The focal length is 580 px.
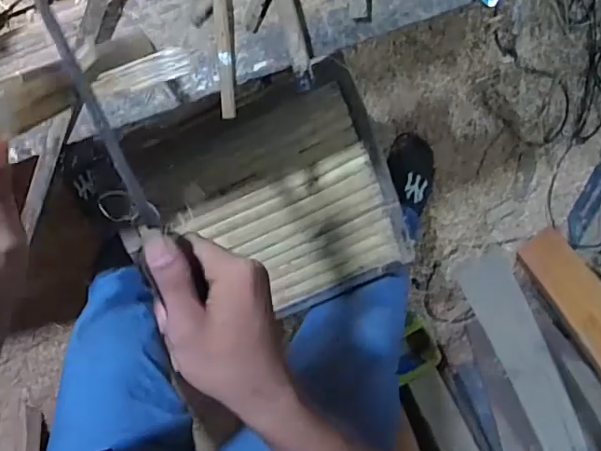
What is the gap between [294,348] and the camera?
0.805 metres

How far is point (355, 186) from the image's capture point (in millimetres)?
834

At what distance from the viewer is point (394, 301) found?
2.865 feet

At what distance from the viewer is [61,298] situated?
1168mm

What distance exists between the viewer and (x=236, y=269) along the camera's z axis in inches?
13.67

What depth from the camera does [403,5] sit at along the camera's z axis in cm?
57.9
